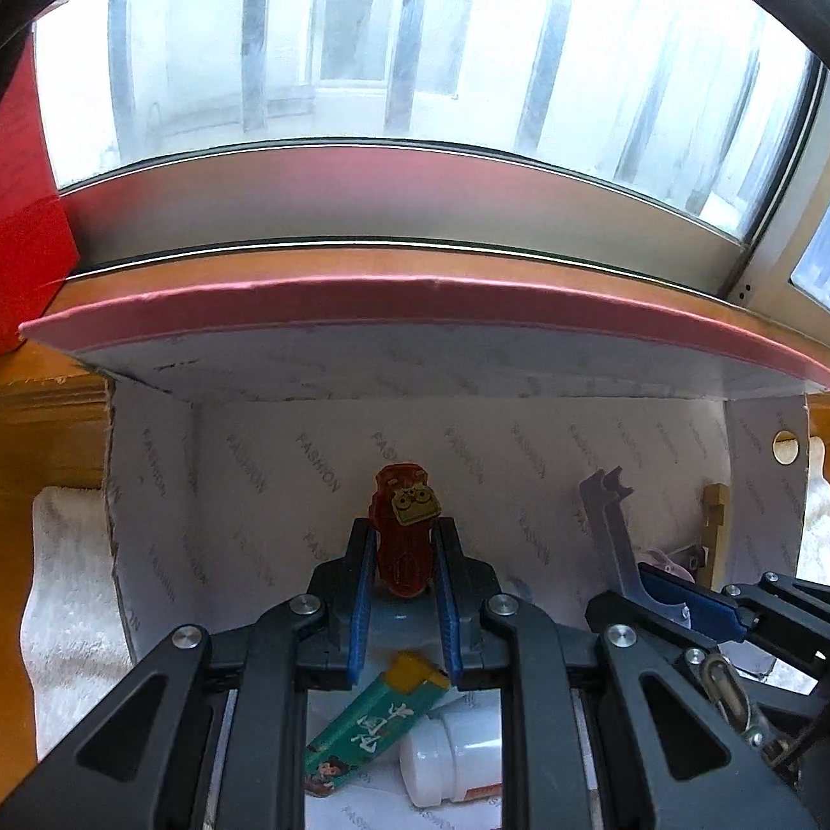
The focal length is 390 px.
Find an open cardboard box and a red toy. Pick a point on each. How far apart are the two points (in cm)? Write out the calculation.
Open cardboard box: at (265, 460), depth ≈ 13.5 cm
Red toy: at (403, 543), depth ≈ 11.7 cm
Gap in the image plane ≈ 5.5 cm
Depth gap = 13.5 - 11.7 = 1.8 cm
Distance = sqrt(gap in the image plane^2 + depth gap^2) = sqrt(5.5^2 + 1.8^2) = 5.8 cm
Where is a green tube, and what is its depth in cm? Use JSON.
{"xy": [374, 728], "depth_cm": 10.6}
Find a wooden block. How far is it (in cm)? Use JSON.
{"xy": [714, 530], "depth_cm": 14.8}
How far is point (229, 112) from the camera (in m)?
0.216
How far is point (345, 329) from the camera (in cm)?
6.9
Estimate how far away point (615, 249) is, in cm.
24.9
